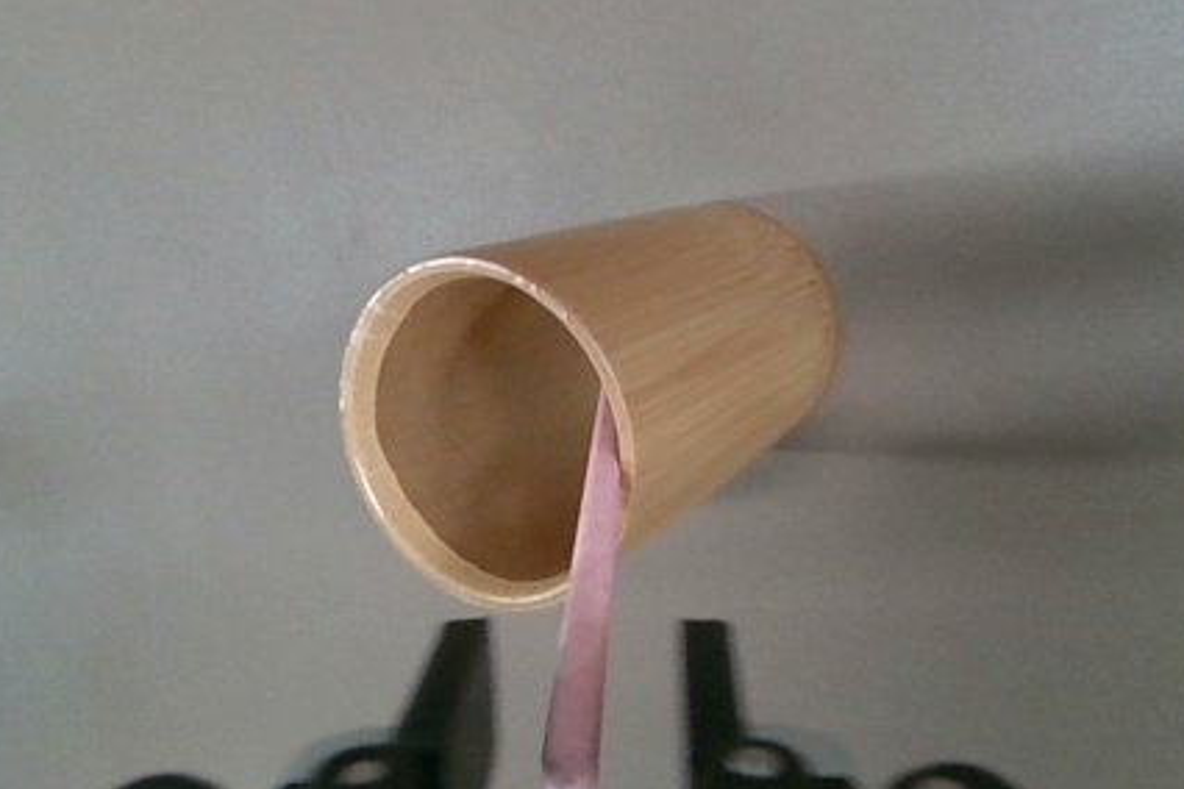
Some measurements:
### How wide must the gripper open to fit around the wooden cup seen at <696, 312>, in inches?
It's about 3.0 inches across.

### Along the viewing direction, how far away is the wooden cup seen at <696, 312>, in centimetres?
Around 26.2 centimetres.

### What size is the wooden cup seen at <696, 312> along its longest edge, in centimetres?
Roughly 14.4 centimetres.

